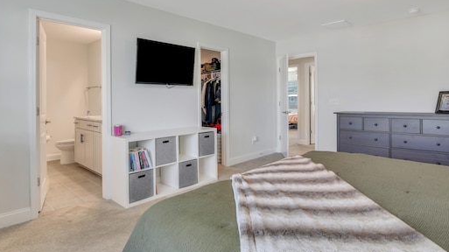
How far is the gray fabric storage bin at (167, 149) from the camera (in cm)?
302.1
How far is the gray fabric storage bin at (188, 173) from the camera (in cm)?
328.7
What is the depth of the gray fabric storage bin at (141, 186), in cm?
281.6
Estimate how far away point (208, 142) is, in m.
3.492
